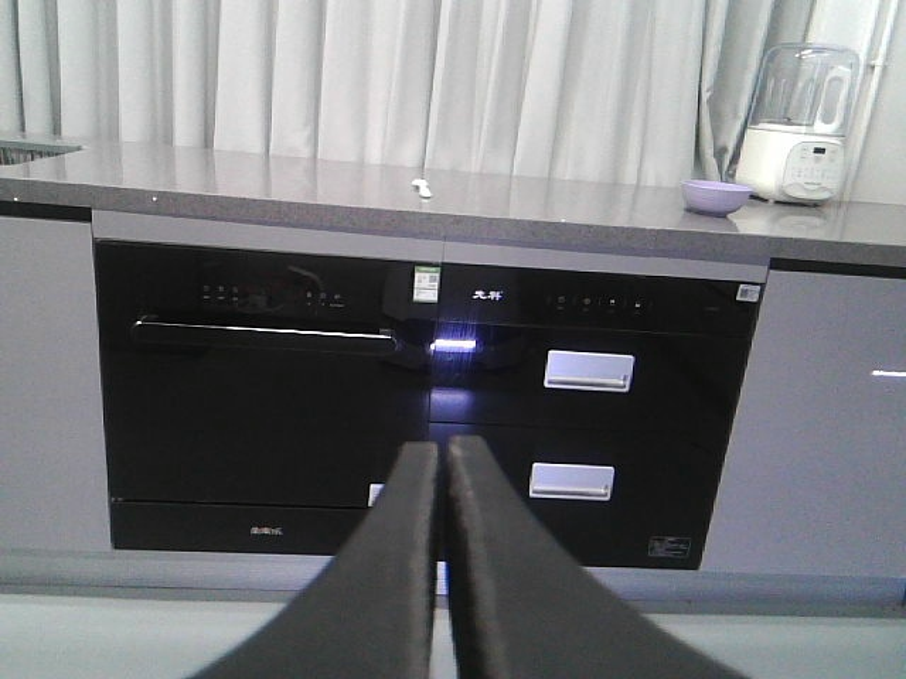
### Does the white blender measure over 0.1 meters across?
yes

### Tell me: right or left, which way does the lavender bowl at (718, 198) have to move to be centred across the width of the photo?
left

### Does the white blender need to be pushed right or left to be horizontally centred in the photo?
left

